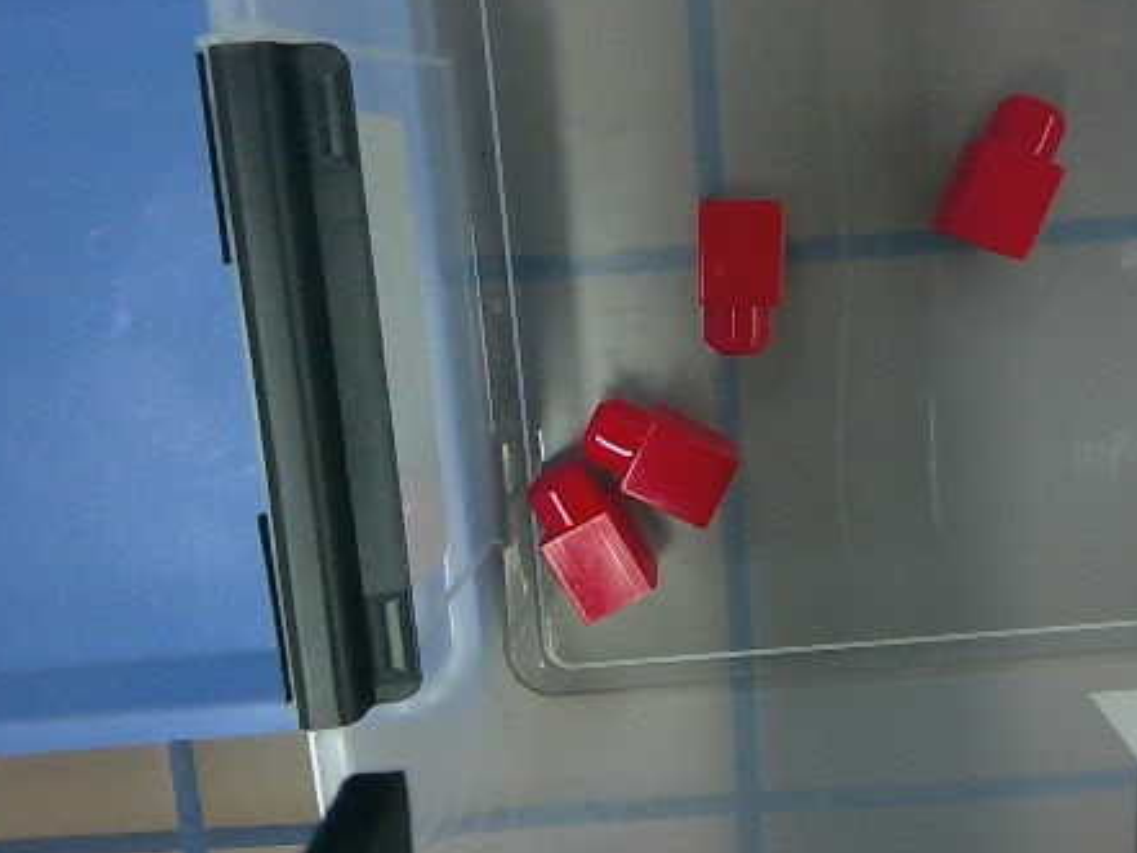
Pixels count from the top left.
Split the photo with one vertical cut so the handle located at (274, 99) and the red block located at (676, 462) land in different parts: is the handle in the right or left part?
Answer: Left
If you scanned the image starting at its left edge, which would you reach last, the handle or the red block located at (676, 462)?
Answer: The red block
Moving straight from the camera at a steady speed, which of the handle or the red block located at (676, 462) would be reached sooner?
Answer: The handle
